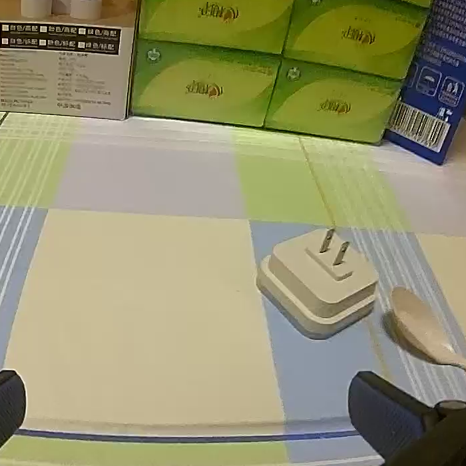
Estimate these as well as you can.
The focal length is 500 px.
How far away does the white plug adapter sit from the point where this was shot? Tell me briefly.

It's 29 centimetres away.

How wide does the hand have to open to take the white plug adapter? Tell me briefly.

About 7 centimetres across.

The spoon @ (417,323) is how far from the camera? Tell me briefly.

The depth is 29 centimetres.

